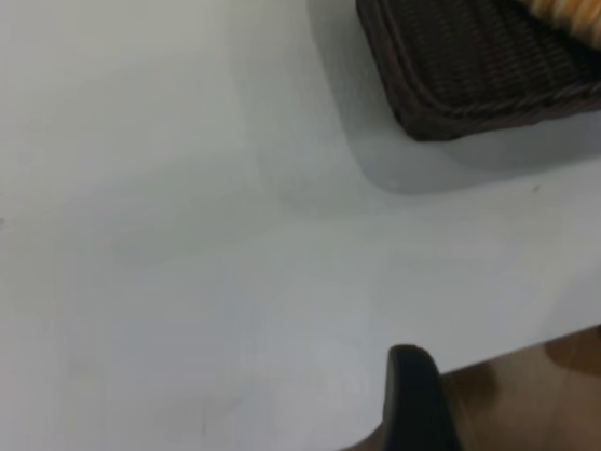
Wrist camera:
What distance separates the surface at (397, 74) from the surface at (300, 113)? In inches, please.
I'd say 3.9 inches.

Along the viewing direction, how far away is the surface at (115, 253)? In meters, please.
0.413 meters from the camera.

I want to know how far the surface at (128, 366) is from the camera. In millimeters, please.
Looks like 385 millimeters.

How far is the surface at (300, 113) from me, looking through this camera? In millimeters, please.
Somewhere near 466 millimeters.

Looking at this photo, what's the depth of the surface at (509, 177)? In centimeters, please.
That's 46.0 centimeters.

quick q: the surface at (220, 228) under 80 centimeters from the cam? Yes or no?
yes

